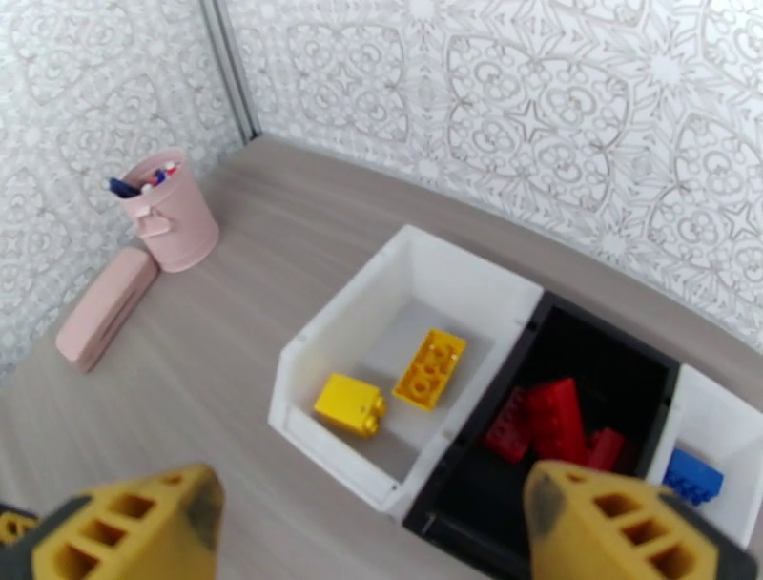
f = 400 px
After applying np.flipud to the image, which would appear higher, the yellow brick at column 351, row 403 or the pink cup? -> The yellow brick
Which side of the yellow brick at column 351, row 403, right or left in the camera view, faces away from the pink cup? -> Right
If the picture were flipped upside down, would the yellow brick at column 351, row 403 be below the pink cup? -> No
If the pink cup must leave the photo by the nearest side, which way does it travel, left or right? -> Left
